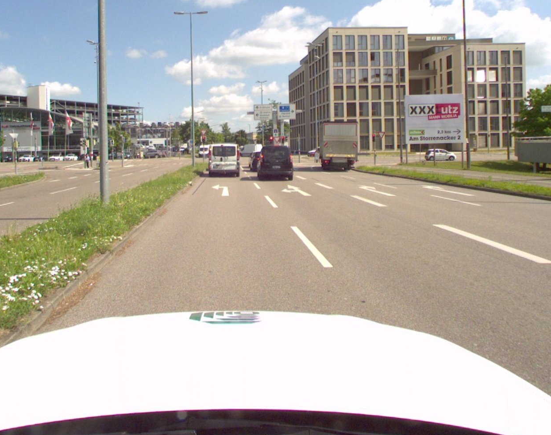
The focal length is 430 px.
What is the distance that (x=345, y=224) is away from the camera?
918 centimetres

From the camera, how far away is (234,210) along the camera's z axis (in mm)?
11100

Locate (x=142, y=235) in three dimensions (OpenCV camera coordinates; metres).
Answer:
(-2.41, 0.33, 7.58)

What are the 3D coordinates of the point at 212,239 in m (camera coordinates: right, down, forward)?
(-1.11, 0.36, 7.35)

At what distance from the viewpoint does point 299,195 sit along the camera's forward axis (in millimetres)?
15069

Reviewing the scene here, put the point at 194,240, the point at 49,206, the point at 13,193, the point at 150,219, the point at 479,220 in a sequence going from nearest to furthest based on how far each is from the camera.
the point at 194,240
the point at 150,219
the point at 479,220
the point at 49,206
the point at 13,193

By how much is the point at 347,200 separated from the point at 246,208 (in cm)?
364

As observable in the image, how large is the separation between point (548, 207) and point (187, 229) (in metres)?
9.72

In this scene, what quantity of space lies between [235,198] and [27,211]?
6168 millimetres

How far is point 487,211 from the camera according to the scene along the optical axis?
11.5m

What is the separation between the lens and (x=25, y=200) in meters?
14.4

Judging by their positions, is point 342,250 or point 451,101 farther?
point 451,101

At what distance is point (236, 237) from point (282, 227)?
138 centimetres

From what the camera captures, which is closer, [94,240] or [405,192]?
[94,240]

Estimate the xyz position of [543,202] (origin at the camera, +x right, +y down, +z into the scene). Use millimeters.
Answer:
(7605, -541, 13675)

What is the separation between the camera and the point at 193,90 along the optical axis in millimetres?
31750

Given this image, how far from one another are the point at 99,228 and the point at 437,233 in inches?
234

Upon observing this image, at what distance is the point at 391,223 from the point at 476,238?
168 cm

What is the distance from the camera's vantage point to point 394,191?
17.0m

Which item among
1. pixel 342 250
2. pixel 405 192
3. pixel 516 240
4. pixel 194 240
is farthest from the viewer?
pixel 405 192

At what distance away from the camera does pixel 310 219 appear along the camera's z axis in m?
9.93

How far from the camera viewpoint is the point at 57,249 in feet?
16.0

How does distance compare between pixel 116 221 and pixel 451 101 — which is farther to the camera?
pixel 451 101
